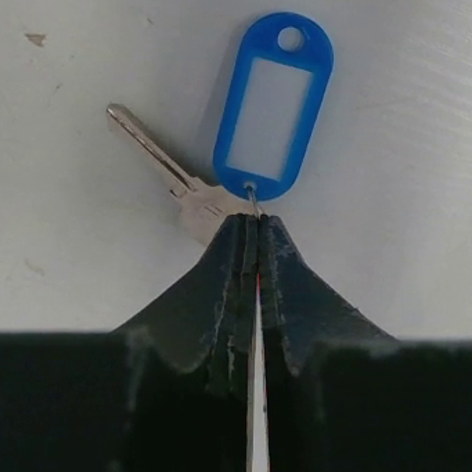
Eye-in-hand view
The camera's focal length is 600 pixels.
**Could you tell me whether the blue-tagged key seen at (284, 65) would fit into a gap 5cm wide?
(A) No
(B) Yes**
(B) Yes

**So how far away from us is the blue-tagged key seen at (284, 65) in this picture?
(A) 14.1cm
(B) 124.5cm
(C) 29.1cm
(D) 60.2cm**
(A) 14.1cm

